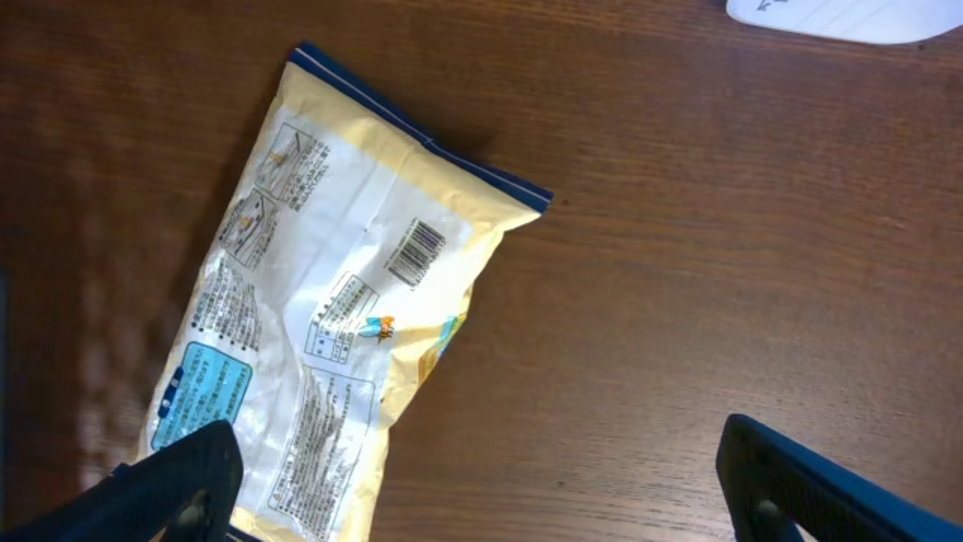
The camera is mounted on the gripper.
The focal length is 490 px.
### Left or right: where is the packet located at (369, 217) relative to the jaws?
It's left for the packet located at (369, 217).

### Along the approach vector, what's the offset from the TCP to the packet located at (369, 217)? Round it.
0.12m from the fingertips.

